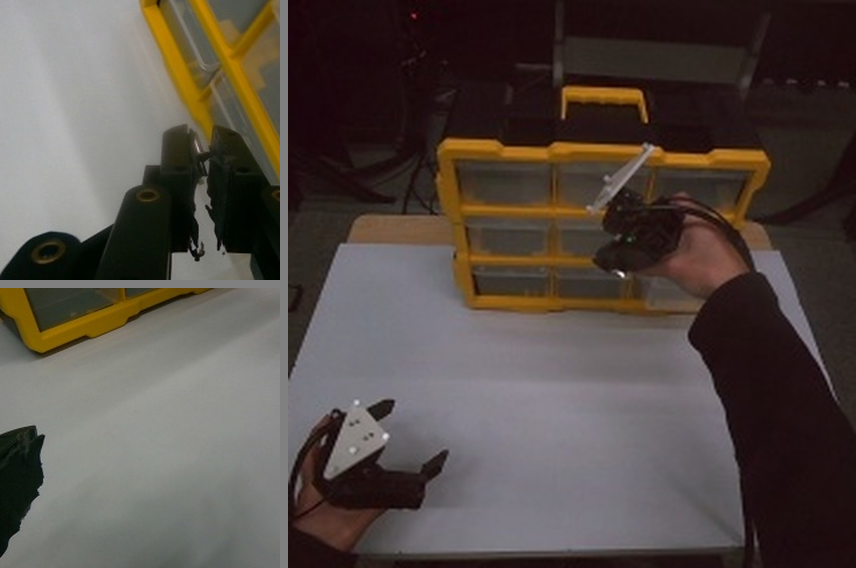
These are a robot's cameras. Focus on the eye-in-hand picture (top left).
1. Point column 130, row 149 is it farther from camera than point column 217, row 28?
yes
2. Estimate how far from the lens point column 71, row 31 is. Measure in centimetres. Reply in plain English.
Roughly 33.4 cm.
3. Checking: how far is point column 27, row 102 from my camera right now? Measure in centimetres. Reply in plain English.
I'd estimate 31.5 cm.
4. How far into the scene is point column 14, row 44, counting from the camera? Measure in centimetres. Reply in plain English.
Roughly 32.7 cm.
